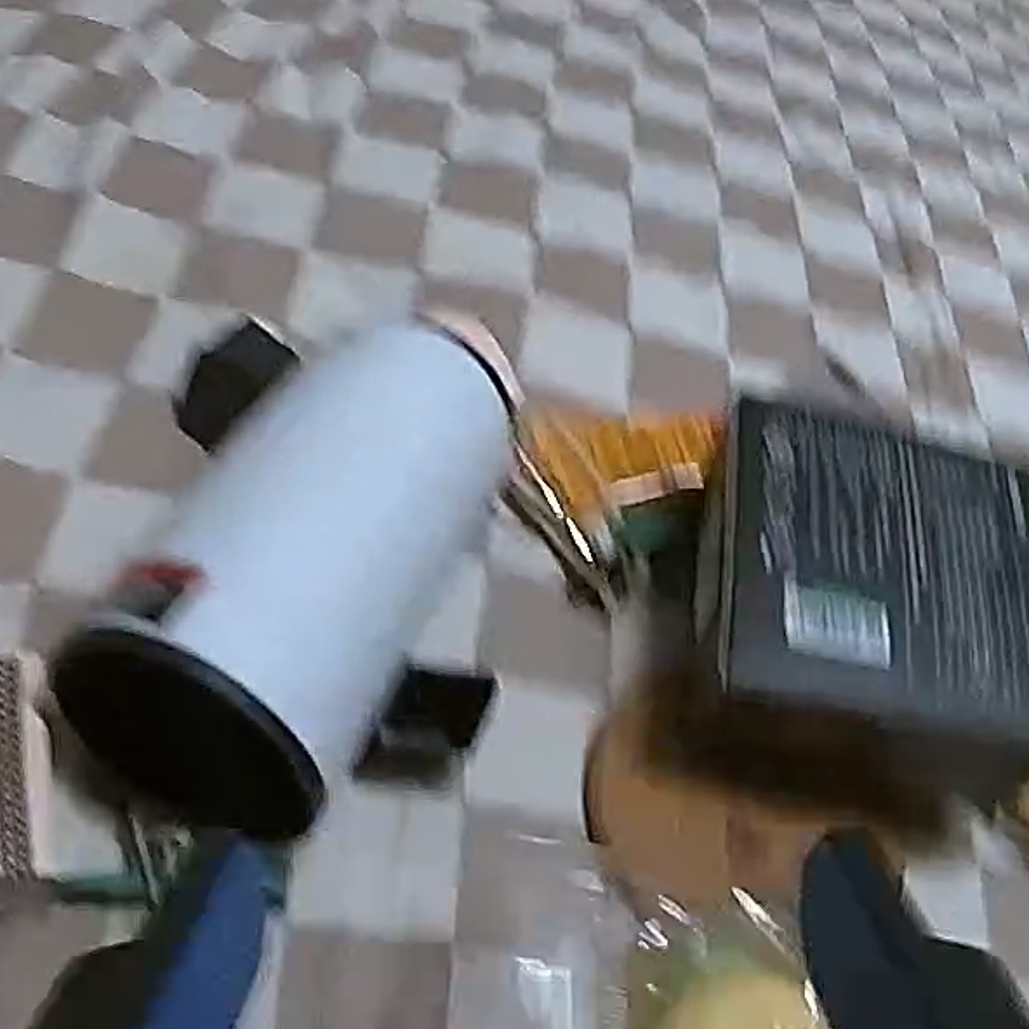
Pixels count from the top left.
> Because of the white tumbler, which side of the frame is the safe lane, right or left? Format: JSON
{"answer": "right"}
> Which vertical edge of the picture, right or left, is nearest to the white tumbler? Format: JSON
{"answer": "left"}
> For someone facing the lens head-on, which arm, left or right, could reach the black box @ (876,572) without crossing their body? Format: JSON
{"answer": "left"}
